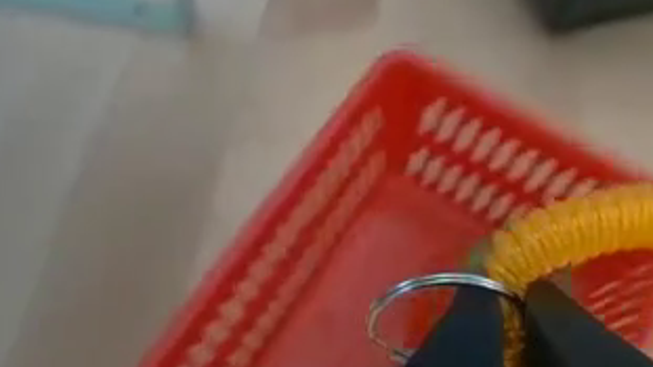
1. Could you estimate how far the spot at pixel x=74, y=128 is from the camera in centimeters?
27.5
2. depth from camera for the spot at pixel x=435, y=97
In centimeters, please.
22.4
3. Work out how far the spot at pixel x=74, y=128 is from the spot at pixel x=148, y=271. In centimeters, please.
6.6
